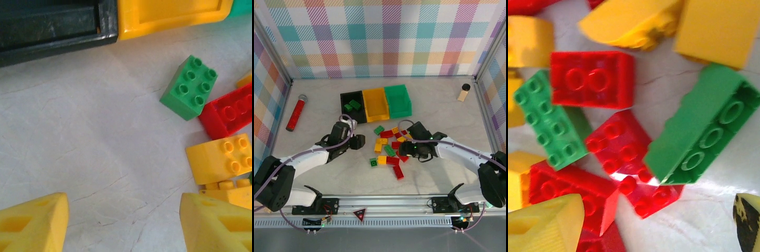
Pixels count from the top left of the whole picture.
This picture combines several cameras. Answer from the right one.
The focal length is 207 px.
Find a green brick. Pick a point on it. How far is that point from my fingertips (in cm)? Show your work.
Where the fingertips would meet: pixel (657, 204), depth ≈ 9.3 cm
Green brick: pixel (704, 131), depth ≈ 9.9 cm
Ahead = object depth - fingertip depth = 9.9 - 9.3 = 0.6 cm
Right of the fingertips ≈ 2.3 cm
Down from the fingertips ≈ -3.3 cm
Total distance = sqrt(ahead^2 + right^2 + down^2) = sqrt(0.6^2 + 2.3^2 + (-3.3)^2) = 4.1 cm
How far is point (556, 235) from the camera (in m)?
0.070
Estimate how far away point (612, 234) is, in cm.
15.2
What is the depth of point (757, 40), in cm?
11.0
